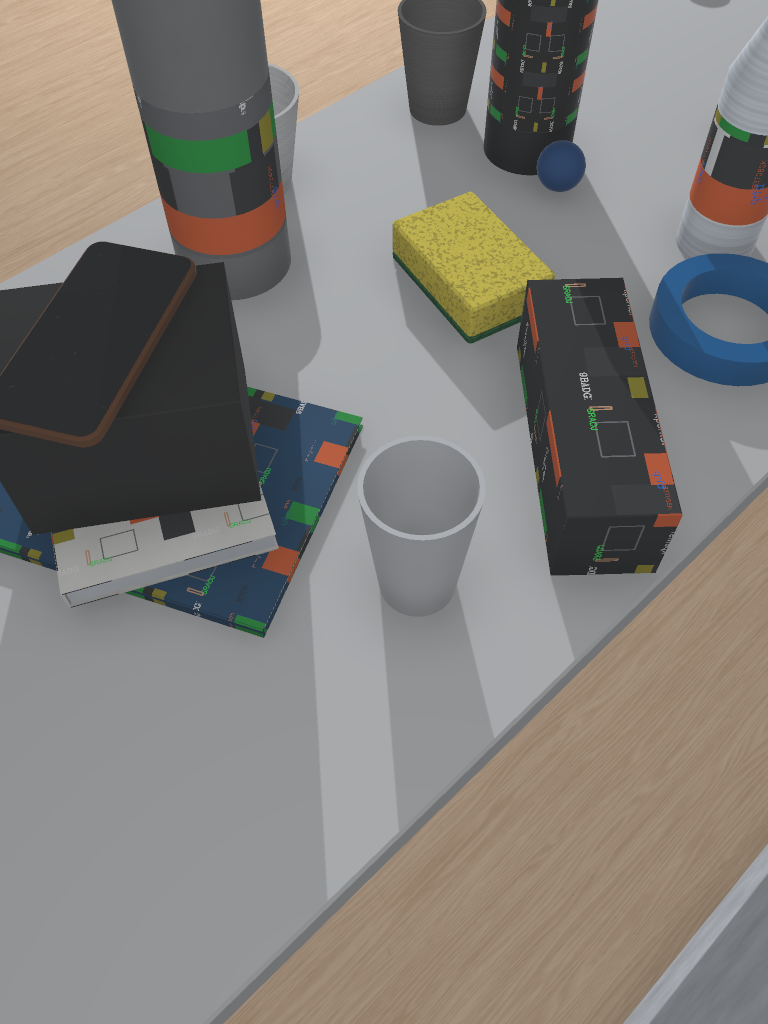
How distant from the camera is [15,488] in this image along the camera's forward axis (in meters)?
0.510

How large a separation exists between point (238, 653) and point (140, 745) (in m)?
0.074

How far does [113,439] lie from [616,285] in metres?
0.341

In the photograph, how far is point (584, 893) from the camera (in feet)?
3.547

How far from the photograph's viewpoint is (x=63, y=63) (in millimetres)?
2078

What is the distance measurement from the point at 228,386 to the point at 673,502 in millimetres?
253

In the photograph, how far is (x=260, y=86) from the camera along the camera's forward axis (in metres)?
0.582

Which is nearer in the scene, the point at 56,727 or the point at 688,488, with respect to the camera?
the point at 56,727

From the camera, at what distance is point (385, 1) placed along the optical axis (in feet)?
7.270

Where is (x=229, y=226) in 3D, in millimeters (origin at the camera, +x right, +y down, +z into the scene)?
(-108, -200, 641)

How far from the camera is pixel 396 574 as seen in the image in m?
0.500

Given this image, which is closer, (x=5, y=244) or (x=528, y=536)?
(x=528, y=536)

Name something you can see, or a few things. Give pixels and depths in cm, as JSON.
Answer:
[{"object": "phone", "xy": [92, 343], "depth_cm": 49.8}, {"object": "cup", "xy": [440, 56], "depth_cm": 75.8}]

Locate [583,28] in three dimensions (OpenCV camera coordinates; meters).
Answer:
(0.149, -0.361, 0.684)

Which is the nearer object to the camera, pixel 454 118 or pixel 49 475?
pixel 49 475

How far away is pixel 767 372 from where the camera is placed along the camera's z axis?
0.635 m

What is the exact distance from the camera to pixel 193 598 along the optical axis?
1.783ft

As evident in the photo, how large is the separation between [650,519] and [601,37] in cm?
61.2
